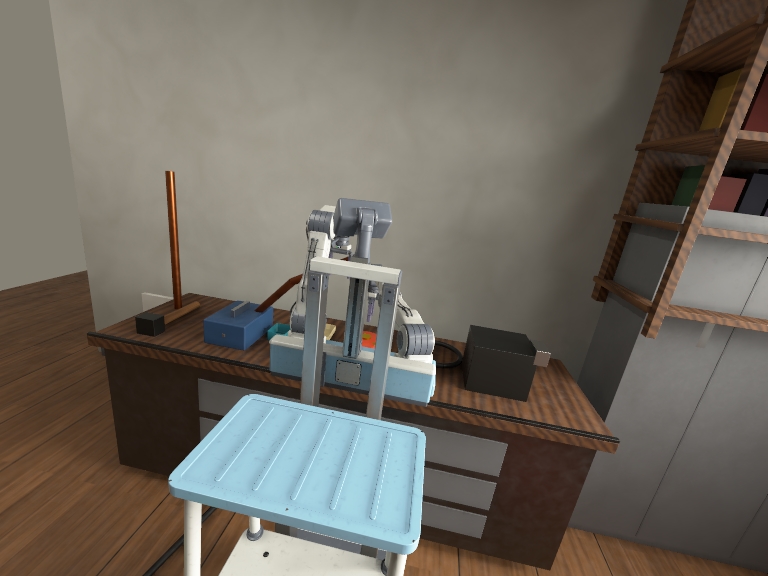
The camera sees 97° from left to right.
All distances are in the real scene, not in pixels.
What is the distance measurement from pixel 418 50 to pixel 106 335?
224.5 centimetres

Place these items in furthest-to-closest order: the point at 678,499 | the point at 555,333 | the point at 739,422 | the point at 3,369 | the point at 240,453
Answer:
1. the point at 3,369
2. the point at 555,333
3. the point at 678,499
4. the point at 739,422
5. the point at 240,453

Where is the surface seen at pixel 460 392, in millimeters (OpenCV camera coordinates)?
(351, 479, 1565)

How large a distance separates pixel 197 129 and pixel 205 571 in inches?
99.20

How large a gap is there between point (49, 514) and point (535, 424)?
91.83 inches

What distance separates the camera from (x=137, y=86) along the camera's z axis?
7.560 feet

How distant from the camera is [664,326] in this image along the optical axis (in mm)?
1562

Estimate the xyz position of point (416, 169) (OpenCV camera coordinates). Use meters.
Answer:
(0.207, -0.756, 2.178)

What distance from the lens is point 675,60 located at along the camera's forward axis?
1541 mm

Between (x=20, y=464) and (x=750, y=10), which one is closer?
(x=750, y=10)

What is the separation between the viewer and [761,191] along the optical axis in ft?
5.09

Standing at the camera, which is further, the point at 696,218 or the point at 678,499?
the point at 678,499

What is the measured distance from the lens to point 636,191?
1.74 metres

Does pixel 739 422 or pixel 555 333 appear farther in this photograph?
pixel 555 333

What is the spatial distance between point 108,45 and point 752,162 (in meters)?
3.77

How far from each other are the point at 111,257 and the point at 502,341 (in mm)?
2985

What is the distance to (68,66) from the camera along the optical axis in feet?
7.67

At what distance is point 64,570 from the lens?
4.786ft

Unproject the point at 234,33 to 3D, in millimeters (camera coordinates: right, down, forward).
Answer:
(-928, -1579, 2119)

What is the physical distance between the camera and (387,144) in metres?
2.16

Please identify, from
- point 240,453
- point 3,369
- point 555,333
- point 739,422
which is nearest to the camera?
point 240,453

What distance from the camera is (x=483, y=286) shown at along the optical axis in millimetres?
2323

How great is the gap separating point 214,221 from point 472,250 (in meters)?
1.85
